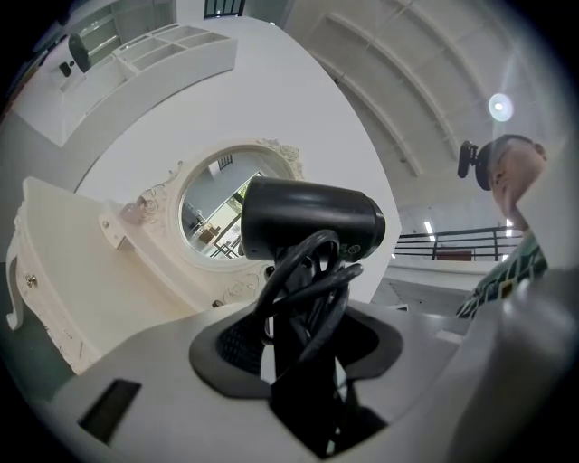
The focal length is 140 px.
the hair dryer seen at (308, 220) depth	105 millimeters.
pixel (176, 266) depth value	452 millimeters.
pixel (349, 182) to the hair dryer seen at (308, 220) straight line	852 millimeters.
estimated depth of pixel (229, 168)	602 millimeters.
